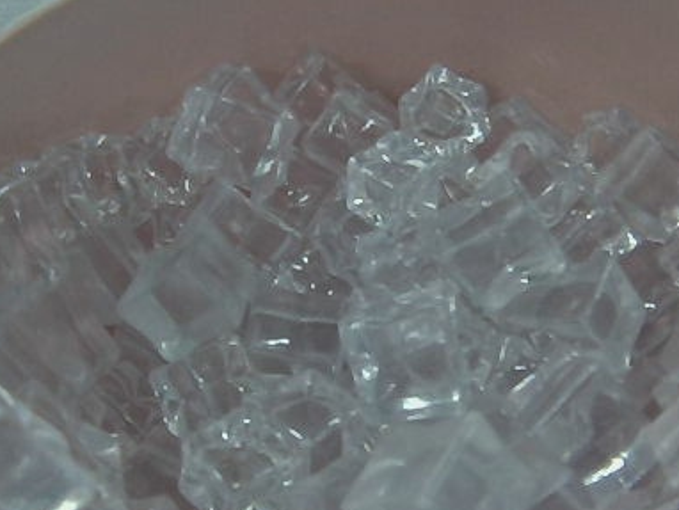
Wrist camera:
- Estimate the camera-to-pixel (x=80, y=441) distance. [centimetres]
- About 14.5 cm.
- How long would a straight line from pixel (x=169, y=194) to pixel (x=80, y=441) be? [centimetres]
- About 7.4 cm.
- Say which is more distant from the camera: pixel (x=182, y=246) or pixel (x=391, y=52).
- Pixel (x=391, y=52).
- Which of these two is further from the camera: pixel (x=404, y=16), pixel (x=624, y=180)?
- Pixel (x=404, y=16).
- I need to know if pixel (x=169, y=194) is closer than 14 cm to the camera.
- No.
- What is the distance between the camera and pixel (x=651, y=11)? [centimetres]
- About 19.9 cm.
